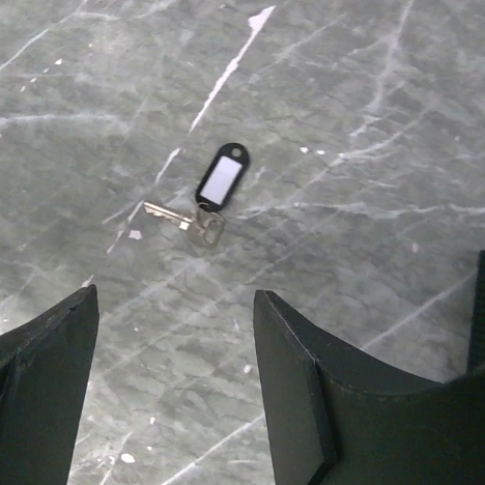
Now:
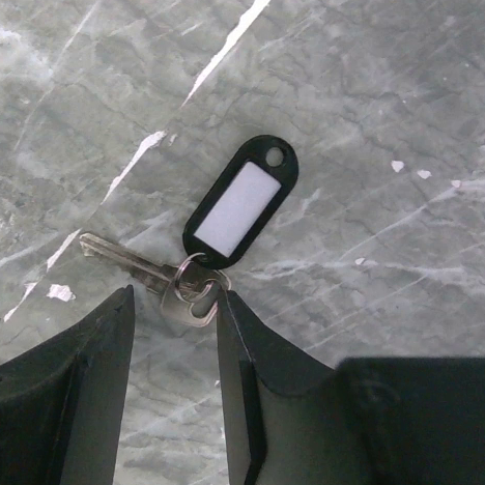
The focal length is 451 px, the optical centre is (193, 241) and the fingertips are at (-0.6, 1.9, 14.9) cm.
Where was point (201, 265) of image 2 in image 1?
[205, 210]
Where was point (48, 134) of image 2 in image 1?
[127, 156]
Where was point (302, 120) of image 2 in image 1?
[247, 134]
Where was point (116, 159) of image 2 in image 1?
[159, 163]
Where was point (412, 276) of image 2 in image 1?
[332, 210]
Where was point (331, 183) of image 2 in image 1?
[269, 163]
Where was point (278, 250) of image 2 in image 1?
[248, 201]
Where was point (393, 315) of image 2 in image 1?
[327, 236]
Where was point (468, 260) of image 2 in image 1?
[365, 198]
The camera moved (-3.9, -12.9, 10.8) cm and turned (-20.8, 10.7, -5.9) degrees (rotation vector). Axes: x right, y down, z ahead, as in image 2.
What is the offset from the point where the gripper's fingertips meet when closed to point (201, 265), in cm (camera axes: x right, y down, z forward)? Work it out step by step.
In image 1: (205, 210)
Lens distortion: small
Corrected for the turn = (205, 210) rotated by (20.8, -10.7, 5.9) degrees = (129, 28)
Parallax in y = 28 − 265 = -237 px
Pixels from centre = 28 − 241 = -213 px
Depth = (focal length × move down − pixels from centre × move ahead) / parallax = (451 × (-12.9) − (-213) × 10.8) / (-237) = (-5817.9 − (-2300.4)) / (-237) = -3517.5 / (-237) = 14.8 cm
Right of the camera = (x − centre x) × depth / focal length = (201 − 193) × 14.8 / 451 = 0.3 cm
Down from the camera = (y − centre y) × depth / focal length = (265 − 241) × 14.8 / 451 = 0.8 cm
Offset = (right, down, depth) − fingertips = (0.3, 0.8, 14.8) − (-0.6, 1.9, 14.9) = (0.9, -1.1, -0.1) cm
Between the fingers? maybe
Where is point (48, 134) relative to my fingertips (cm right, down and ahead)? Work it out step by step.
In image 1: (127, 156)
Lens distortion: small
Corrected for the turn = (127, 156) rotated by (20.8, -10.7, 5.9) degrees = (39, -58)
Parallax in y = -58 − 134 = -192 px
Pixels from centre = -58 − 241 = -299 px
Depth = (focal length × move down − pixels from centre × move ahead) / parallax = (451 × (-12.9) − (-299) × 10.8) / (-192) = (-5817.9 − (-3229.2)) / (-192) = -2588.7 / (-192) = 13.5 cm
Right of the camera = (x − centre x) × depth / focal length = (48 − 193) × 13.5 / 451 = -4.3 cm
Down from the camera = (y − centre y) × depth / focal length = (134 − 241) × 13.5 / 451 = -3.2 cm
Offset = (right, down, depth) − fingertips = (-4.3, -3.2, 13.5) − (-0.6, 1.9, 14.9) = (-3.7, -5.1, -1.4) cm
Between the fingers? no
